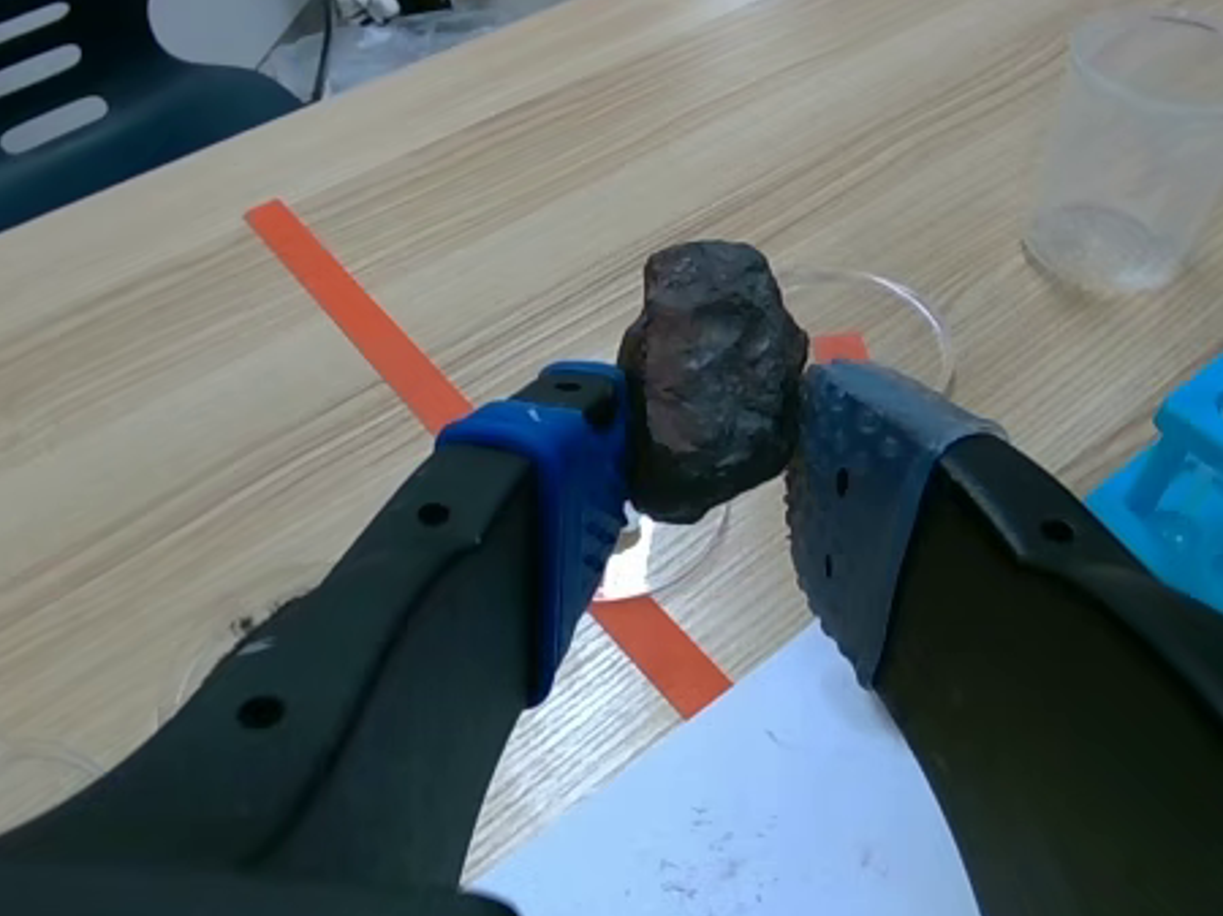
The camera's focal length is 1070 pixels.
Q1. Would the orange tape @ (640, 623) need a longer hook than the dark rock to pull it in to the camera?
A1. Yes

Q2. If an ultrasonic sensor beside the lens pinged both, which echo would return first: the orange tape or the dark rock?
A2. The dark rock

